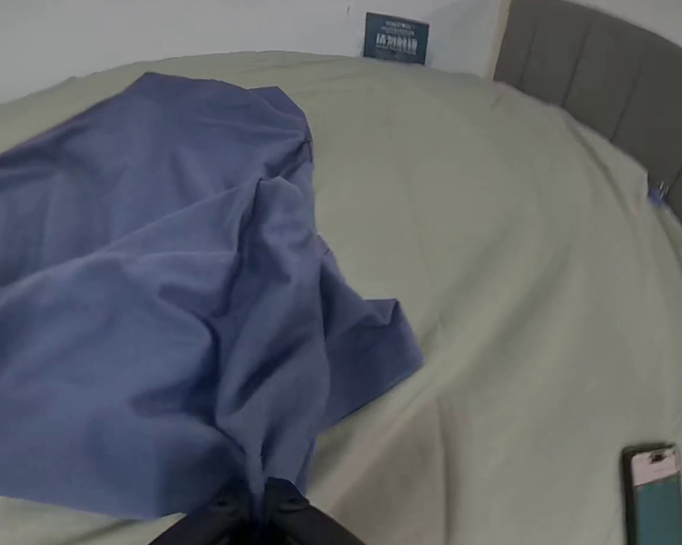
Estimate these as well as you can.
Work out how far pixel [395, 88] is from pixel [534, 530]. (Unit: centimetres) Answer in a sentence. The actual distance between pixel [395, 88] and pixel [534, 530] is close to 55.5 cm.
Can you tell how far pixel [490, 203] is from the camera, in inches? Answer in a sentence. Pixel [490, 203] has a depth from the camera of 11.2 in.
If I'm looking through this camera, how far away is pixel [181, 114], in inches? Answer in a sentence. From the viewpoint of this photo, pixel [181, 114] is 10.4 in away.
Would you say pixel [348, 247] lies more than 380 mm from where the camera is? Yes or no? no
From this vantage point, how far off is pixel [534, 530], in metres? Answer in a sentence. Pixel [534, 530] is at a depth of 0.117 m.
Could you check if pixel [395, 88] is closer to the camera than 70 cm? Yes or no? yes
